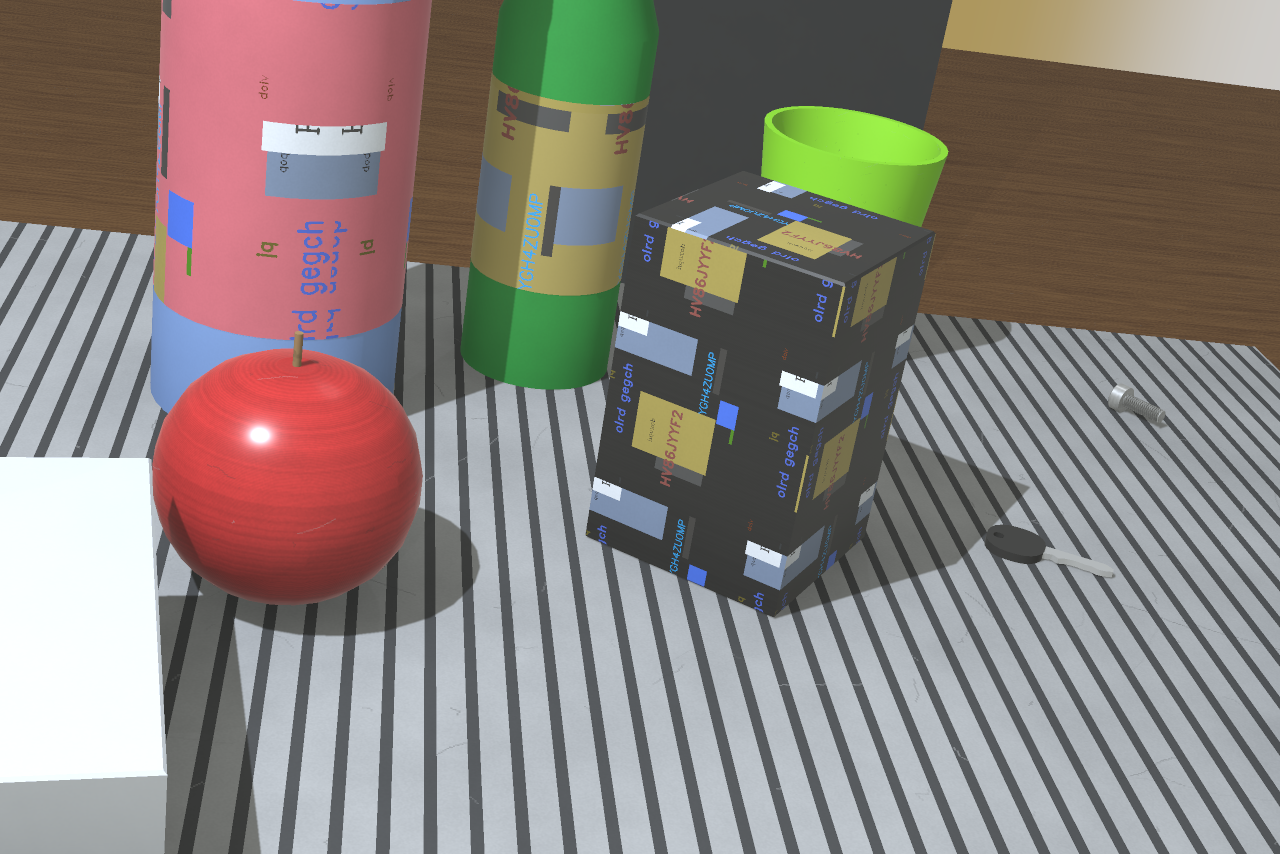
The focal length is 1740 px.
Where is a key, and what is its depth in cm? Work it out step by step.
Position in the image: (1035, 550)
Opposite edges: (986, 534), (1111, 576)
Size in pixels = √((1111 − 986)² + (576 − 534)²) = 132 px
Physical size ≈ 4.5 cm
Depth = focal length × physical size ÷ size in pixels = 1740 × 4.5 ÷ 132 = 59.3 cm
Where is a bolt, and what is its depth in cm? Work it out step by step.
Position in the image: (1128, 400)
Opposite edges: (1110, 393), (1163, 416)
Size in pixels = √((1163 − 1110)² + (416 − 393)²) = 58 px
Physical size ≈ 2.4 cm
Depth = focal length × physical size ÷ size in pixels = 1740 × 2.4 ÷ 58 = 72.0 cm
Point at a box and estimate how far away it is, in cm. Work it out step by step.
Position in the image: (754, 384)
Opposite edges: (700, 585), (794, 187)
Size in pixels = √((794 − 700)² + (585 − 187)²) = 409 px
Physical size ≈ 13.4 cm
Depth = focal length × physical size ÷ size in pixels = 1740 × 13.4 ÷ 409 = 57.0 cm
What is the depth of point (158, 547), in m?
0.54
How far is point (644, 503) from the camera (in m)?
0.56
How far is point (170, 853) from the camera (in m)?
0.41
